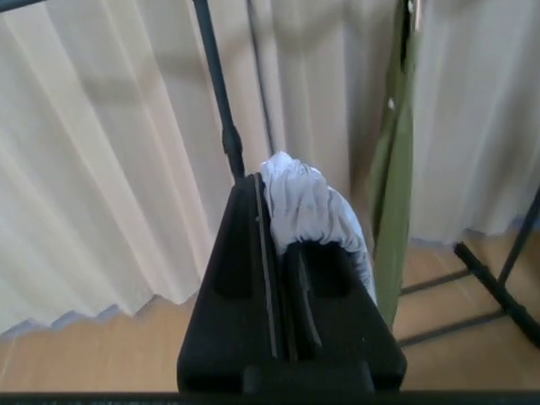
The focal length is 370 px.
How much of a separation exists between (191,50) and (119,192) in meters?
0.428

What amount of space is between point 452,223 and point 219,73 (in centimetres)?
106.8

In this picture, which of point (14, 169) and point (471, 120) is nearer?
point (14, 169)

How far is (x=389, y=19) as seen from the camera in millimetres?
838

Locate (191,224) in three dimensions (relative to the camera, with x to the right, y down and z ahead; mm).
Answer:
(-245, 67, 1128)

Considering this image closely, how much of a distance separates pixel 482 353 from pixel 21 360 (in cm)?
155.9

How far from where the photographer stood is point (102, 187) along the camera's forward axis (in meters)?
0.978

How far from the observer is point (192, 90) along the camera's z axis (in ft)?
2.739

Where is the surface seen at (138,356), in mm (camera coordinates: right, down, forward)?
(-459, 537, 1246)

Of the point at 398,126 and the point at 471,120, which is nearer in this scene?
the point at 398,126

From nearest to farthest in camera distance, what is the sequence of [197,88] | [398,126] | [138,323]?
[398,126] → [197,88] → [138,323]

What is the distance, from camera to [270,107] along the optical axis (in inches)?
34.67

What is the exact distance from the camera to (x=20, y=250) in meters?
1.031

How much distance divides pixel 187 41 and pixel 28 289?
99.0 centimetres

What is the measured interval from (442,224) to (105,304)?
48.78 inches

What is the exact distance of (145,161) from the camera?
0.929m

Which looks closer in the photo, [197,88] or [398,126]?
[398,126]

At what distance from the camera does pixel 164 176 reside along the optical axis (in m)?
0.988

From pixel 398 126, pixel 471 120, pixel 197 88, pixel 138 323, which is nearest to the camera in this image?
pixel 398 126

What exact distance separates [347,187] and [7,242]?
1.010 metres

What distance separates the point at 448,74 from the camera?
96.2cm

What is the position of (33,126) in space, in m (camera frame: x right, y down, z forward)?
(-0.541, -0.174, 0.793)

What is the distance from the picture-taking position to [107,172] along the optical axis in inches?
36.06
